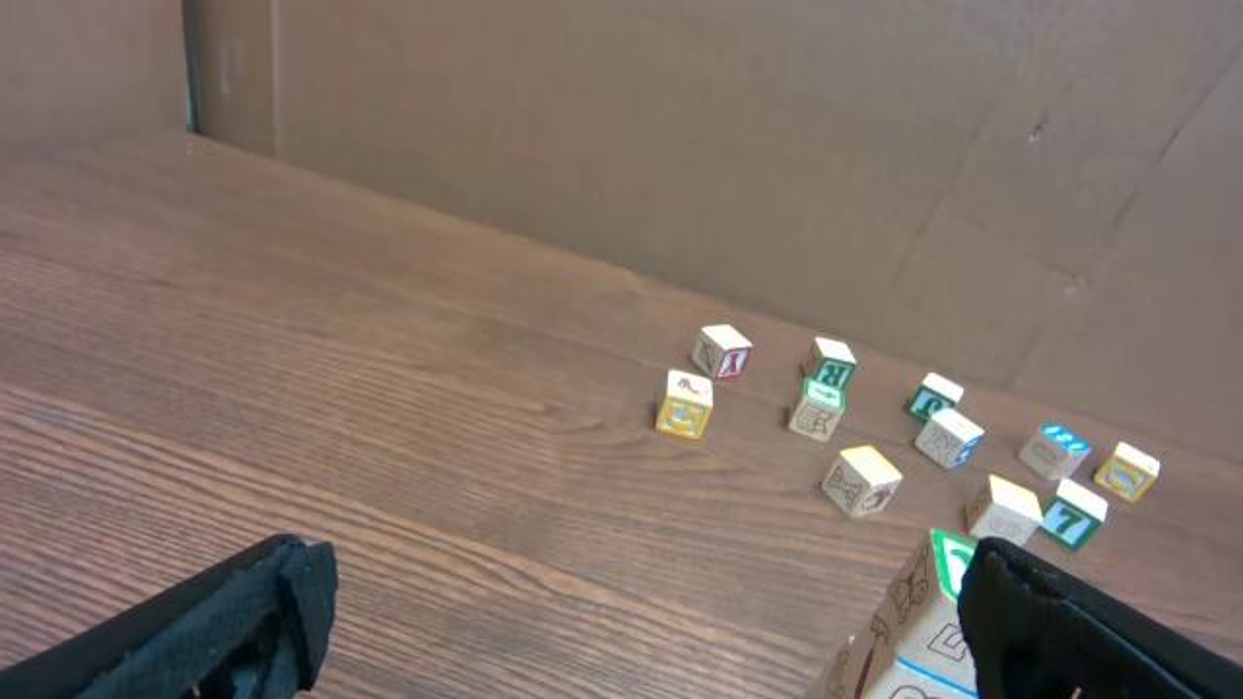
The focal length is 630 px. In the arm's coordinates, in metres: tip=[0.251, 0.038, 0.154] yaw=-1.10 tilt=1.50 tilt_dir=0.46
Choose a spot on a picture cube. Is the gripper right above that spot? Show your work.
Picture cube: pixel (861, 484)
Spot straight below the gripper: below the image
Offset right in the image ≈ 0.187 m
Offset up in the image ≈ 0.225 m
Image right, in the arm's axes = (cos(yaw), sin(yaw)) = (cos(-1.10), sin(-1.10)) = (0.454, -0.891)
Image up, in the arm's axes = (-sin(yaw), cos(yaw)) = (0.891, 0.454)
Move = offset right × image right + offset up × image up = 0.187 × (0.454, -0.891) + 0.225 × (0.891, 0.454) = (0.285, -0.064) m
Target = tip + move = (0.251, 0.038) + (0.285, -0.064) = (0.536, -0.026) m
Distance to move = √(0.285² + (-0.064)²) = 0.292 m
Lined up (within 0.02 m)? 0.292 ≥ 0.02, so no
